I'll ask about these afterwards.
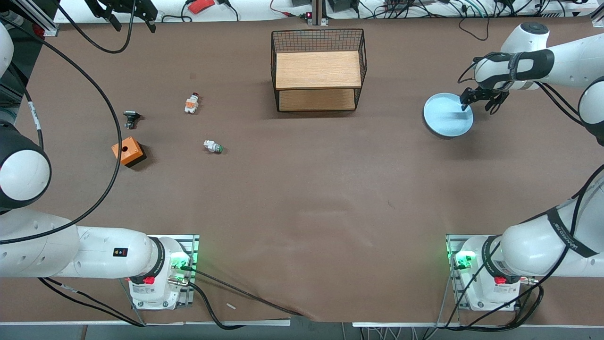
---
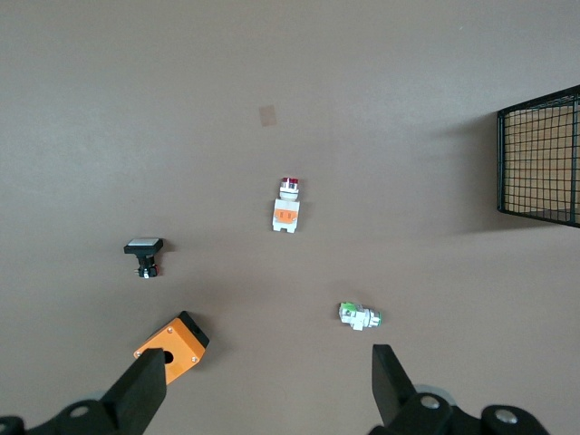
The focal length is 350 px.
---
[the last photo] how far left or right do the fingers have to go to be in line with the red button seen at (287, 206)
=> Right 0.2 cm
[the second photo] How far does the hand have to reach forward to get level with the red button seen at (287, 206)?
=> Approx. 37.8 cm
